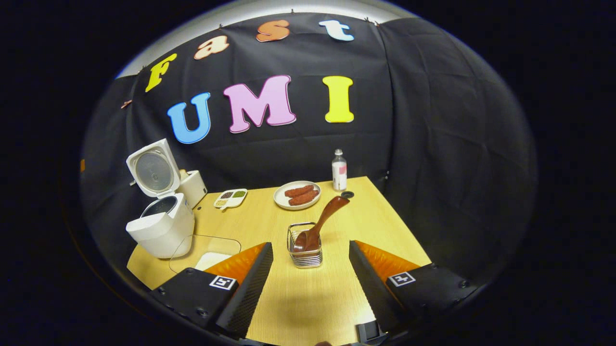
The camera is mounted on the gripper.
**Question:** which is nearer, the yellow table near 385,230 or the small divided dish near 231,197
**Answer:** yellow table

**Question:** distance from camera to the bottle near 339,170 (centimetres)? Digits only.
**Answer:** 59.2

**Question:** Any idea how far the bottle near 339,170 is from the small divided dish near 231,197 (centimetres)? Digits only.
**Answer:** 52.7

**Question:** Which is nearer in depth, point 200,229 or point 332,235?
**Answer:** point 332,235

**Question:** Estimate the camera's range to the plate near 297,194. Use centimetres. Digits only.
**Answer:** 64.5

